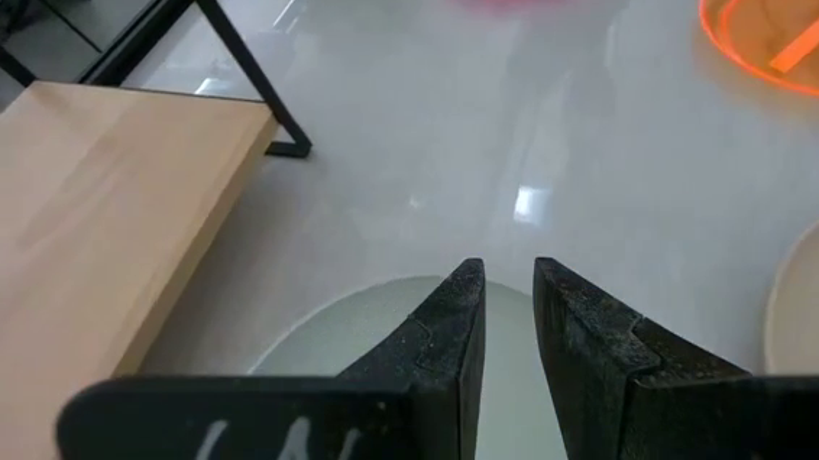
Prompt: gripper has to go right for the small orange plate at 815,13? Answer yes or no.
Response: Yes

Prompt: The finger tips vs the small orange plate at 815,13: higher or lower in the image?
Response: The finger tips are lower in the image.

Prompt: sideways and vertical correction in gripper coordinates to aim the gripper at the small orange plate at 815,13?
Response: Aligning the claw with the small orange plate at 815,13 in gripper coordinates takes 23.8 centimetres right and 7.1 centimetres up.

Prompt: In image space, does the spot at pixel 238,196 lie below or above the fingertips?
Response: The spot at pixel 238,196 appears above the fingertips in the image.

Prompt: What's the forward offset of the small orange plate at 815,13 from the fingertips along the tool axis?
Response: Along where the gripper points, the separation between its tips and the small orange plate at 815,13 is 26.3 centimetres.

